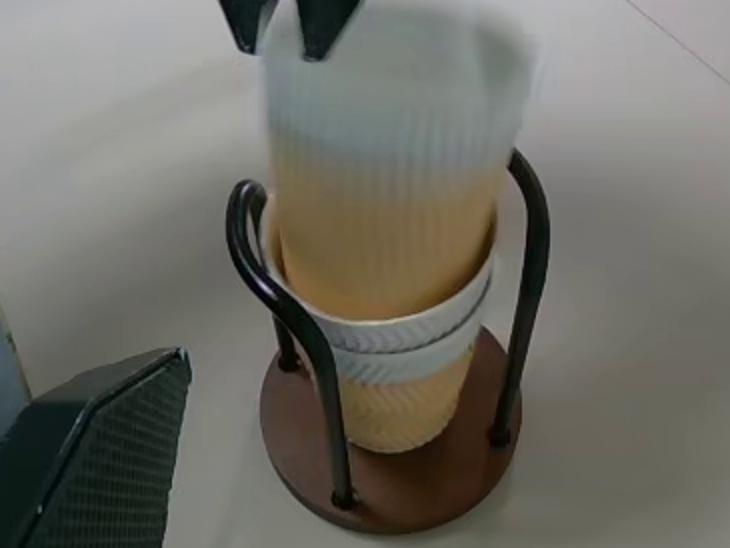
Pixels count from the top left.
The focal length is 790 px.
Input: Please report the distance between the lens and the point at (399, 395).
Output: About 0.246 metres
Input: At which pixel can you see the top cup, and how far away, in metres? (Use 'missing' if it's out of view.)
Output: (391, 191), 0.185 metres
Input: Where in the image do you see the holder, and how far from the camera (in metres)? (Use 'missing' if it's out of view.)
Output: (391, 463), 0.294 metres
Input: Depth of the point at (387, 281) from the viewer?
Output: About 0.209 metres
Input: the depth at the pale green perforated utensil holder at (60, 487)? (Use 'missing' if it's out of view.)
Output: missing
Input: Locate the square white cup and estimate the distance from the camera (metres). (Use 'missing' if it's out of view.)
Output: missing
